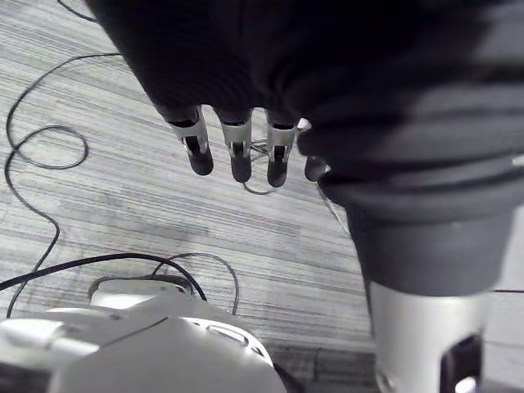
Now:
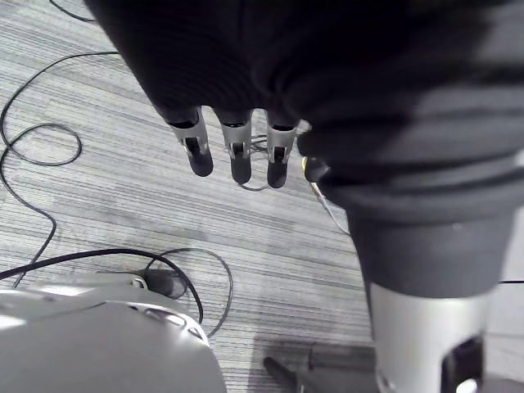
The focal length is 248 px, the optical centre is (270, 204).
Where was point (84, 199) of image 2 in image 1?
[90, 203]
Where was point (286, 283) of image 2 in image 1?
[292, 289]
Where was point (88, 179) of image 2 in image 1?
[94, 183]
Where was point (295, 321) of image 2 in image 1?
[301, 327]
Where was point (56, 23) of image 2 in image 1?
[62, 23]
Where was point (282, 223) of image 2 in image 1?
[288, 227]
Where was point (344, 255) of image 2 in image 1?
[350, 261]
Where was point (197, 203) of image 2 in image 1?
[203, 207]
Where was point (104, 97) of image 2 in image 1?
[110, 99]
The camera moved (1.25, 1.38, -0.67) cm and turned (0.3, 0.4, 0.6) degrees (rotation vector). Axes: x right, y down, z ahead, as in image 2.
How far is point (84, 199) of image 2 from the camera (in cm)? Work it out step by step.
Same point in image 1: (90, 203)
Lens distortion: small
With the camera's turn undone = (90, 203) rotated by (-0.3, -0.4, -0.6) degrees = (87, 206)
Parallax in y = 206 - 199 = 7 px, too small to triangulate
Depth by eye ≈ 51.1 cm
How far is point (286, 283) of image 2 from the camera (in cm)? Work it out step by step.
Same point in image 1: (292, 289)
Lens distortion: small
With the camera's turn undone = (292, 289) rotated by (-0.3, -0.4, -0.6) degrees = (291, 290)
Parallax in y = 290 - 283 = 7 px, too small to triangulate
Depth by eye ≈ 62.6 cm
